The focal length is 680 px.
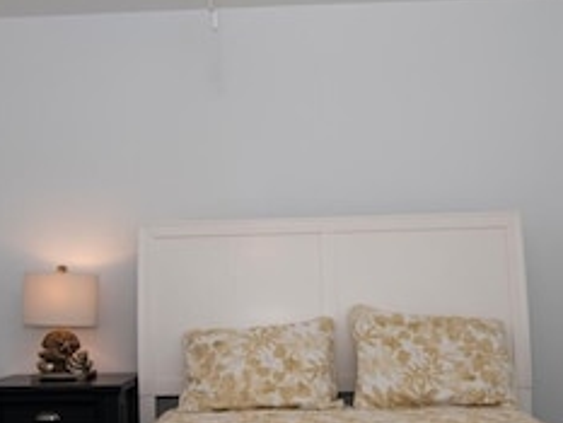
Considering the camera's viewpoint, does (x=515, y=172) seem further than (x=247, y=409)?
Yes

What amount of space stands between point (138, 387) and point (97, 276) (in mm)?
573

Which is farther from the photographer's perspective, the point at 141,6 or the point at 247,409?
the point at 141,6

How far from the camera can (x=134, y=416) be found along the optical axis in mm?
2890

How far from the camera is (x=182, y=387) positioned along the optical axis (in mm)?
2815

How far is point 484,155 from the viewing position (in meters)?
3.19

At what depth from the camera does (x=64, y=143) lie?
3232 mm

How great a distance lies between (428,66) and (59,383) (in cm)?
216

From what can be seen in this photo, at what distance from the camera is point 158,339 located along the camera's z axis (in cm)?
291

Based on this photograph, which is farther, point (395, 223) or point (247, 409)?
point (395, 223)

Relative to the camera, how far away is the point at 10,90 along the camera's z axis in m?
3.27

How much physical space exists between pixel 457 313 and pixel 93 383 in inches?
61.5

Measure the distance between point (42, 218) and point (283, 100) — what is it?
126cm

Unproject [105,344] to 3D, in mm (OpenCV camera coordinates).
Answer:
(-839, 638, 3148)

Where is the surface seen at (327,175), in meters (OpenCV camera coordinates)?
(0.21, -0.15, 3.19)

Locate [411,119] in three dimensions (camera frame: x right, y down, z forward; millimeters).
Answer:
(593, -403, 3217)

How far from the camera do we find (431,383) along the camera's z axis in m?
2.46

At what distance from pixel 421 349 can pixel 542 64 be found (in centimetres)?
151

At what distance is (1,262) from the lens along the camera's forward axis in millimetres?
3180

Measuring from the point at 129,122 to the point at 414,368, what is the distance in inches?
68.1

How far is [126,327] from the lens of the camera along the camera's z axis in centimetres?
315
